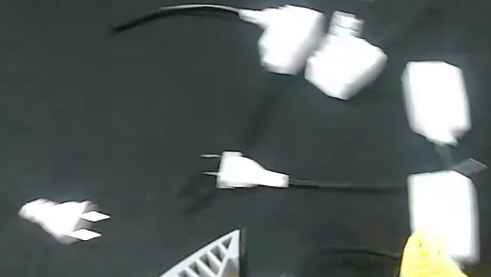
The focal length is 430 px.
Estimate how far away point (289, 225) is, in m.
0.27
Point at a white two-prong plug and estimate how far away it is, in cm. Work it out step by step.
Pixel: (239, 170)
Endpoints: (245, 157), (245, 186)
Apparent size = 186 - 157 = 29 px
True size ≈ 2.0 cm
Distance = focal length · true size / apparent size = 430 · 2.0 / 29 = 29.7 cm
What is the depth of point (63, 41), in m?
0.34
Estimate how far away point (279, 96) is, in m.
0.32
